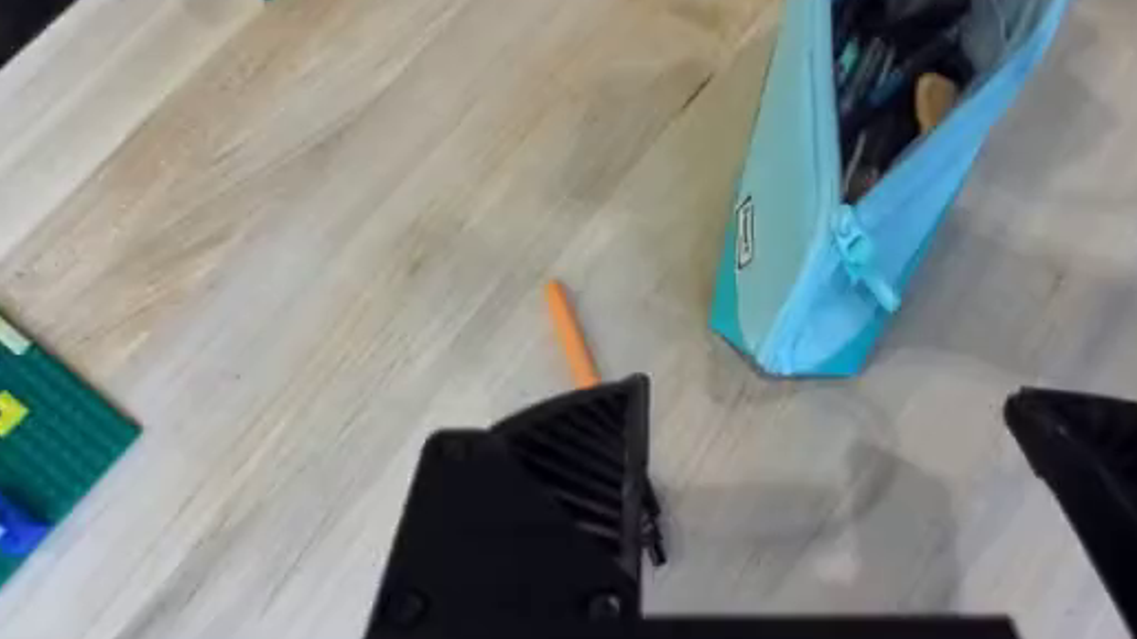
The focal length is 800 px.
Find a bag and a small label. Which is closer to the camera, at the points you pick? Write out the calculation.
Bag: at (823, 254), depth ~ 31.8 cm
Small label: at (745, 208), depth ~ 37.4 cm
Comparison: 31.8 < 37.4
Closer to the camera: bag
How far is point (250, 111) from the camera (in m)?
0.44
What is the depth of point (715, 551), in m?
0.37
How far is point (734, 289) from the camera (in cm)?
38.5
